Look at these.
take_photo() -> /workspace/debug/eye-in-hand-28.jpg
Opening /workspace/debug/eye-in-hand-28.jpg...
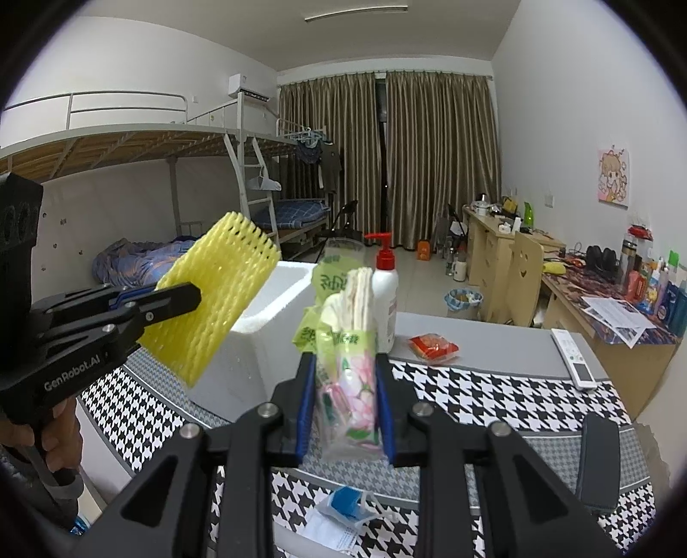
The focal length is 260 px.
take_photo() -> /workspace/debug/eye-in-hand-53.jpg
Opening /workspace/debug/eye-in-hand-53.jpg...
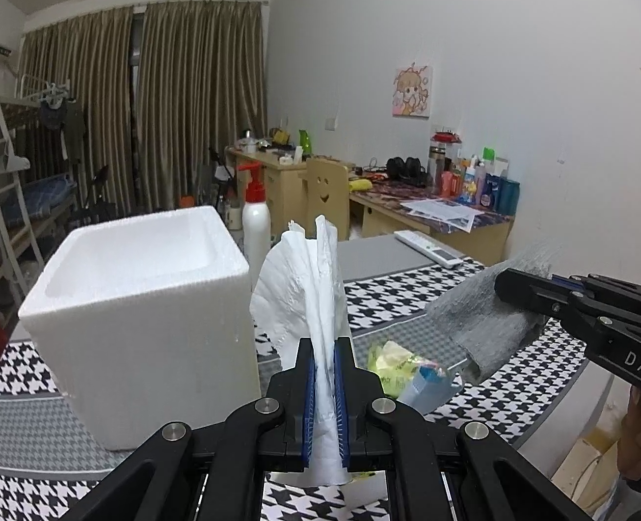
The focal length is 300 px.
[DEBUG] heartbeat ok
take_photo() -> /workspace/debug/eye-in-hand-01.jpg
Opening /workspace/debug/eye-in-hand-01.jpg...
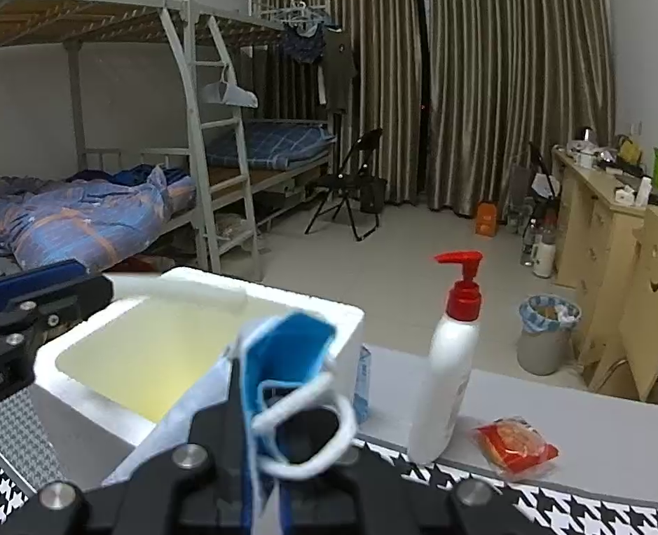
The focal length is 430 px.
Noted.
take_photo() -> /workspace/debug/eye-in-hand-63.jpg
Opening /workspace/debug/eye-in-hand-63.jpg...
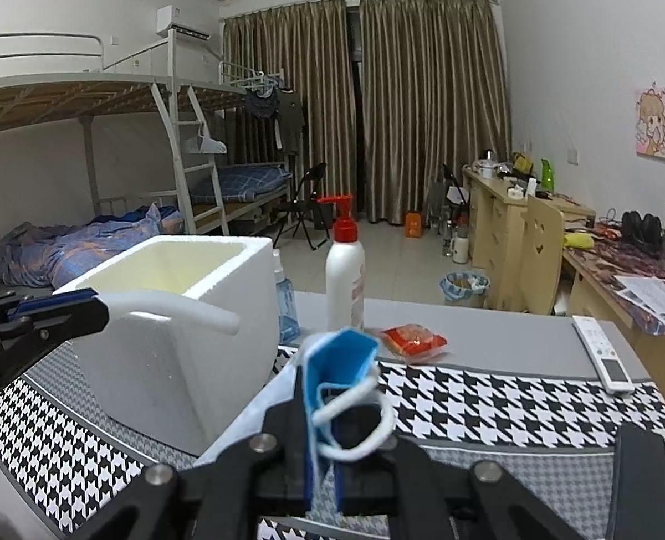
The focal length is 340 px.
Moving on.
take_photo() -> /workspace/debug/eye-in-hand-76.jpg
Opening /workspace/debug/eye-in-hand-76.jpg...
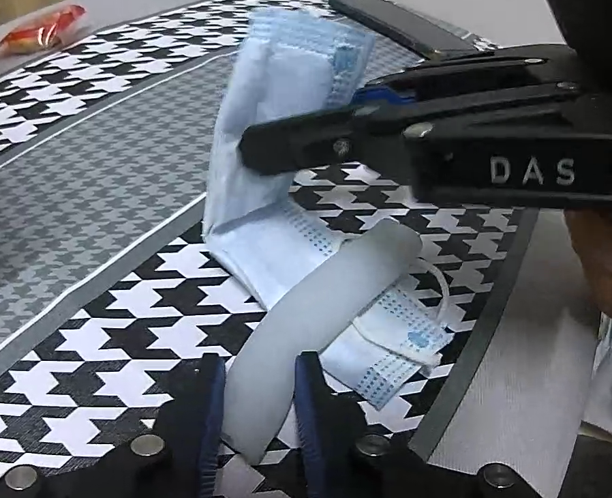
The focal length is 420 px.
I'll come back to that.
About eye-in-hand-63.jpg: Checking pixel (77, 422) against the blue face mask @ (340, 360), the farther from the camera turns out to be pixel (77, 422).
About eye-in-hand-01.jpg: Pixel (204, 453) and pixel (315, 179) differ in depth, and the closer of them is pixel (204, 453).
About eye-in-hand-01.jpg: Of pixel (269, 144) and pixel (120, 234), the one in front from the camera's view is pixel (120, 234).
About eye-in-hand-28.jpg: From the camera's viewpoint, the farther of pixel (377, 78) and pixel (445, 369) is pixel (377, 78).
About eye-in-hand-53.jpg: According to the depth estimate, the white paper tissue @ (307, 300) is 0.10 meters from the camera.
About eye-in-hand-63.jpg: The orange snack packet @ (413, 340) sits 0.35 meters from the camera.
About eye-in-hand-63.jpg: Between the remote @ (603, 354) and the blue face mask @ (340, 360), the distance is 0.38 meters.
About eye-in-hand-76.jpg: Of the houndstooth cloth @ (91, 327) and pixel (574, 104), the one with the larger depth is the houndstooth cloth @ (91, 327).
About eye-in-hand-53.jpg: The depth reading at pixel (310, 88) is 2.06 meters.
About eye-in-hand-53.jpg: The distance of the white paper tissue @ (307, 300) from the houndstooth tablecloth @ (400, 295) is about 0.33 meters.
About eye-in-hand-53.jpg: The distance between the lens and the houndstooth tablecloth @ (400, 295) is 0.41 meters.
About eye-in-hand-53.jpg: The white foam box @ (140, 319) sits 0.14 meters from the camera.
